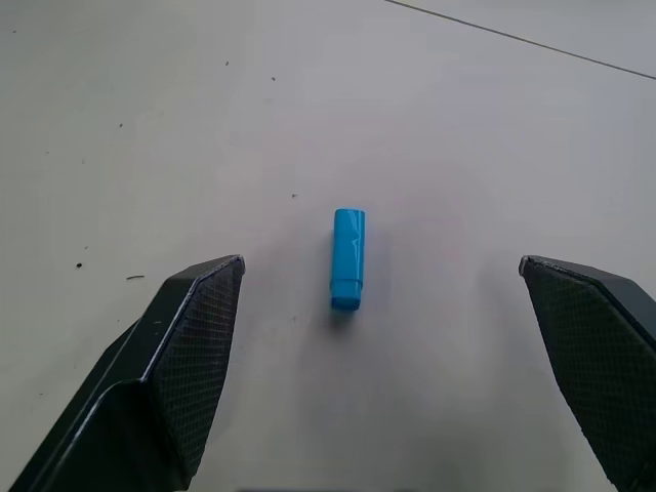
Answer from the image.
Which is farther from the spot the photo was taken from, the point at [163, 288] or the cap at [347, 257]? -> cap at [347, 257]
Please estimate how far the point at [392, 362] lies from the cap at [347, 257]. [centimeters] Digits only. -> 3.1
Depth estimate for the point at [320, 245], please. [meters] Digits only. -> 0.130
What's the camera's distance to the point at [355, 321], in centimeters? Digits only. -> 11.7
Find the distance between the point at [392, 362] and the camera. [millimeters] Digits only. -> 110
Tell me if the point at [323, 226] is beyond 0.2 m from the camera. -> No
